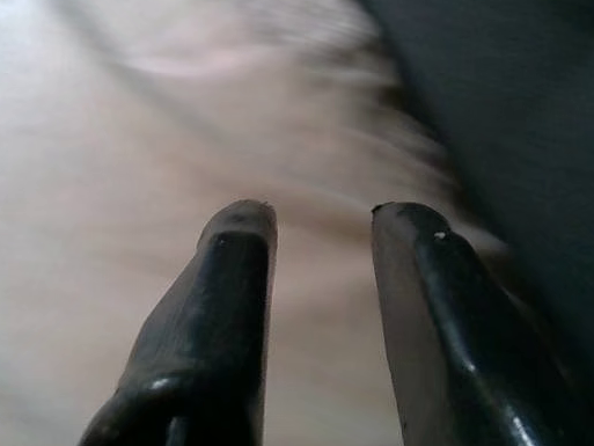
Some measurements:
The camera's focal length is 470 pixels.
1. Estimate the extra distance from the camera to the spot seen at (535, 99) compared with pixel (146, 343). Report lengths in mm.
I'd say 125 millimetres.
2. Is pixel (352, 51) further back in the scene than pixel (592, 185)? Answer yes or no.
yes
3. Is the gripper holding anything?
No, nothing
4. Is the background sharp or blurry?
Blurry
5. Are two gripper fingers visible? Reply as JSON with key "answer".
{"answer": "yes"}
